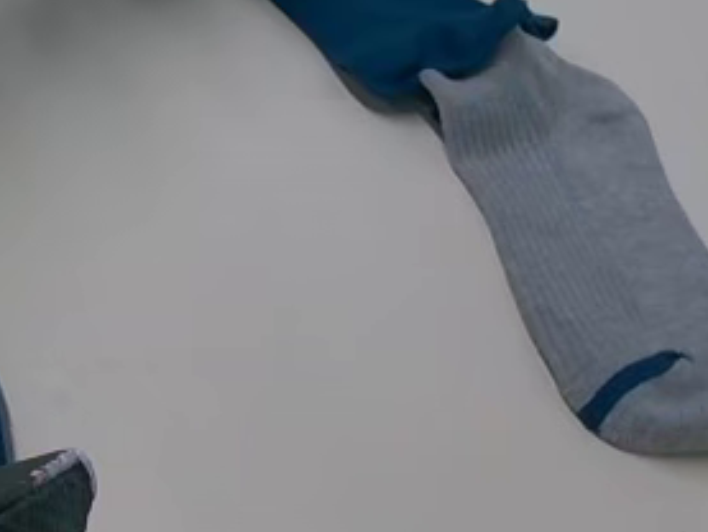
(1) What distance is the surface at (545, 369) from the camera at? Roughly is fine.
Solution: About 0.31 metres
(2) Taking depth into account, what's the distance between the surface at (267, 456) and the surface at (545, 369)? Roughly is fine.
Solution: About 0.09 metres
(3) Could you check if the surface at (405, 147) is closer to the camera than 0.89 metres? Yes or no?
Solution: Yes
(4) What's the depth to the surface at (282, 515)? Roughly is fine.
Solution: About 0.25 metres
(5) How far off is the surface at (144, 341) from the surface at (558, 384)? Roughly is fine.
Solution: About 0.12 metres
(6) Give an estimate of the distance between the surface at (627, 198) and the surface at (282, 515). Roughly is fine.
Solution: About 0.19 metres
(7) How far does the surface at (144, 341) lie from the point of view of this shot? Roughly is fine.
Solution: About 0.29 metres
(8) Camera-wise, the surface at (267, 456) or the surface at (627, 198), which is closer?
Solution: The surface at (267, 456)
